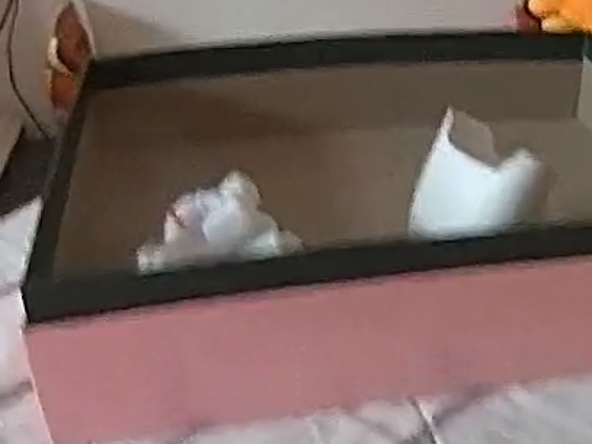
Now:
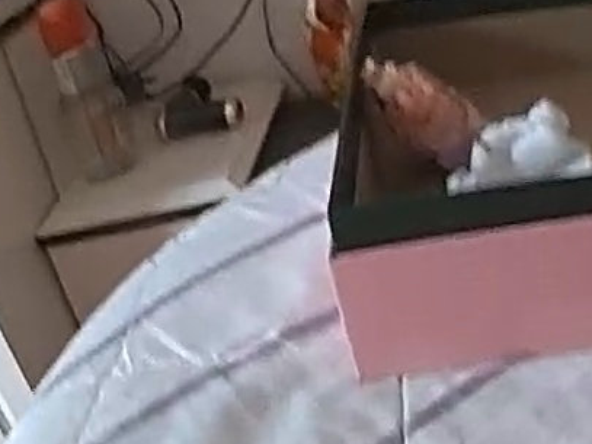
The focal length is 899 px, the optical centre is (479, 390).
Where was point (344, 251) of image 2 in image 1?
[37, 323]
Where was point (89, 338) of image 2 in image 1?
out of view
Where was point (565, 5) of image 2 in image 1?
[280, 69]
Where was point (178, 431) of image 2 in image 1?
out of view
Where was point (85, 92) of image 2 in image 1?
out of view
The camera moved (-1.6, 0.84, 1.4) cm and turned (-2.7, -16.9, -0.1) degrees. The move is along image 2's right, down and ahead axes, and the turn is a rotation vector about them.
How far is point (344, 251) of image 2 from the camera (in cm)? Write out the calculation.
Same point in image 1: (37, 323)
Lens distortion: too large to triangulate
Depth ≈ 25.2 cm
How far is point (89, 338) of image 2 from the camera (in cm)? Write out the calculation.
Same point in image 1: out of view, so can't triangulate
Depth ≈ 32.0 cm
